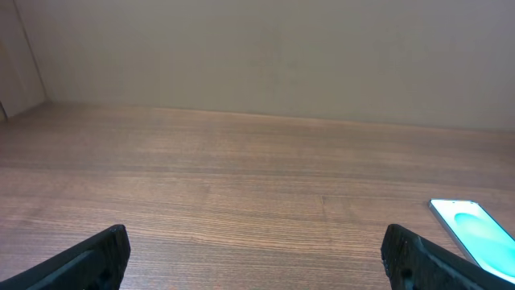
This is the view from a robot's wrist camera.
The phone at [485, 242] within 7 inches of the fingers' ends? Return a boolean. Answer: false
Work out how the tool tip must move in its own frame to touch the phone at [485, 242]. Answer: right: 11.2 inches, down: 7.0 inches, forward: 6.5 inches
